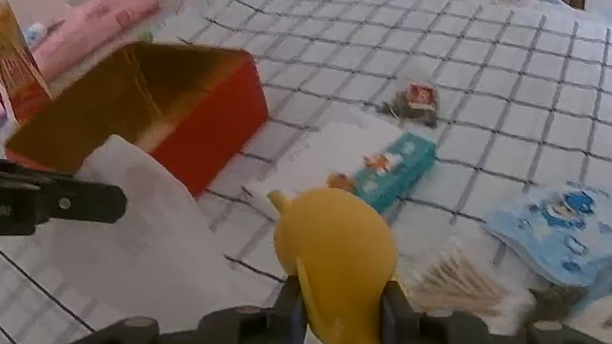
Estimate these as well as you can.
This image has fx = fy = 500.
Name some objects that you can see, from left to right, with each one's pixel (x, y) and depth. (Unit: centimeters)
1. red box: [209, 88], 46.9 cm
2. teal box: [386, 177], 33.3 cm

